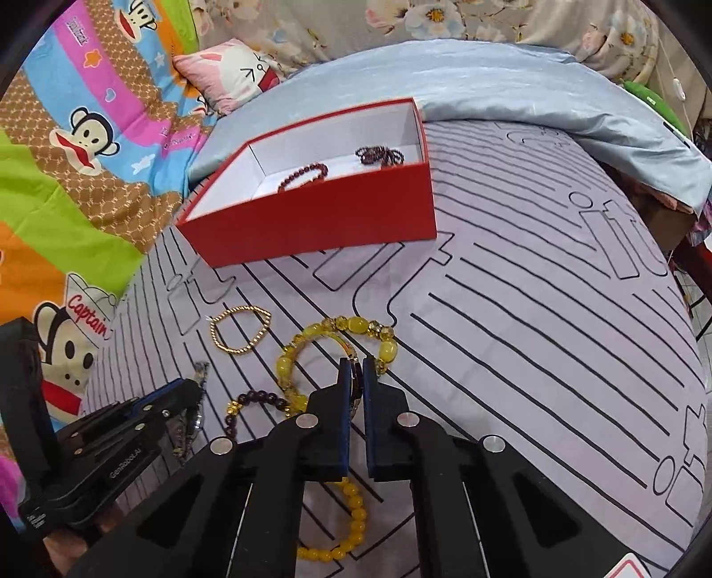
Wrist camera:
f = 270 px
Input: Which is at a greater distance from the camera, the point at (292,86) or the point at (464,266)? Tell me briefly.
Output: The point at (292,86), I'd say.
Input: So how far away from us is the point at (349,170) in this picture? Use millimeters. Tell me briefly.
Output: Somewhere near 296 mm.
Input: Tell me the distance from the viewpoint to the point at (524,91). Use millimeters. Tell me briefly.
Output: Close to 301 mm.
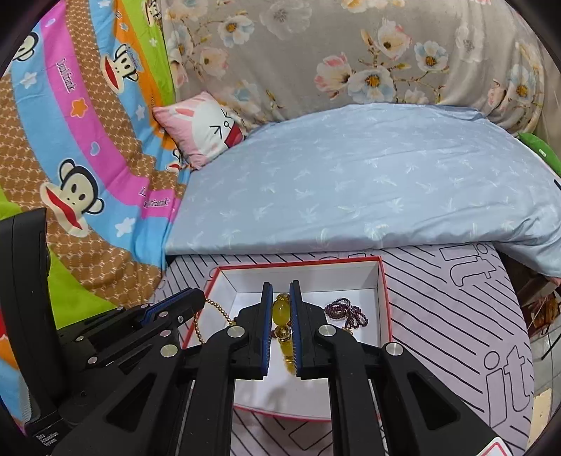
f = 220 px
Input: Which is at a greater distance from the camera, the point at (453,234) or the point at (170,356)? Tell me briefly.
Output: The point at (453,234), I'd say.
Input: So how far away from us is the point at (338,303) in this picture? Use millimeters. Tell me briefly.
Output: Somewhere near 264 mm.
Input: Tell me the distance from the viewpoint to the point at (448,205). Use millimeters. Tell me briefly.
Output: Close to 300 mm.
